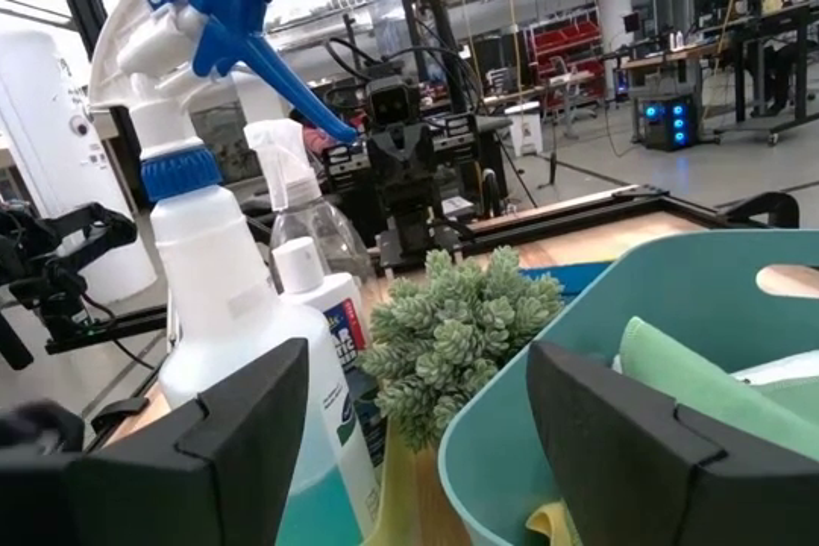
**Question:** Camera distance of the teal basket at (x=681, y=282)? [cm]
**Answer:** 32.3

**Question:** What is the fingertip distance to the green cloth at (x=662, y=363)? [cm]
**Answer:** 17.6

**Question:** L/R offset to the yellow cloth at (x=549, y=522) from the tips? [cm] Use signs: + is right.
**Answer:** +7.2

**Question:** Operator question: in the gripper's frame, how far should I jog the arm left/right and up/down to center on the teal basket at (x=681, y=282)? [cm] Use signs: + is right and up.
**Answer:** [+19.1, -6.2]

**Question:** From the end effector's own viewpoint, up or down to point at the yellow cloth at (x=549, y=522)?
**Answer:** down

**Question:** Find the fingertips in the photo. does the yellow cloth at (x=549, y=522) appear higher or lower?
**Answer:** lower

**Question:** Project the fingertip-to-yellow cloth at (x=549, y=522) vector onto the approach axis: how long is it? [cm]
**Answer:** 7.9

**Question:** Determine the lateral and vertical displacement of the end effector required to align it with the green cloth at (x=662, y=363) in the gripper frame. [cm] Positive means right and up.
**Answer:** [+12.5, -6.4]

